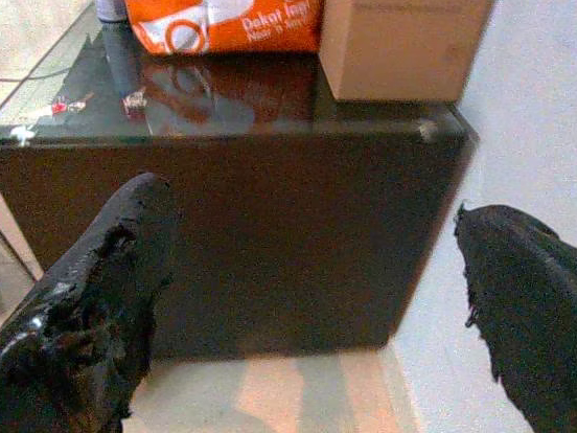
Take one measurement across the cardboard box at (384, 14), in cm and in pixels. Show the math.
Physical size ≈ 19.9 cm
Edges: (324, 13), (488, 16)
Apparent size = √((488 - 324)² + (16 - 13)²) = 164 px
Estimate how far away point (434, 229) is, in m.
0.619
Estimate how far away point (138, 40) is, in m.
0.662
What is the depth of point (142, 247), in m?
0.077
